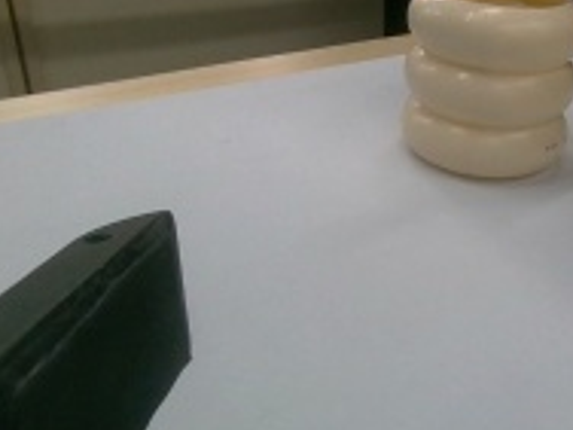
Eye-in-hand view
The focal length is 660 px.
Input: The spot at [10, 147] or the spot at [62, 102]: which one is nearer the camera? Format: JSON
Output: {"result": "spot at [10, 147]"}
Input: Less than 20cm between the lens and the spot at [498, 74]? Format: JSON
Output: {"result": false}
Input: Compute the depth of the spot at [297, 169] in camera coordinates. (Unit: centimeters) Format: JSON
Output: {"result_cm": 38.6}
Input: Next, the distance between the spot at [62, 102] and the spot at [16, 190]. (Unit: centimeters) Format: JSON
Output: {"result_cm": 17.3}
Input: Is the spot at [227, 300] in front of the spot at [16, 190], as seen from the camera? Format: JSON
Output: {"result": true}
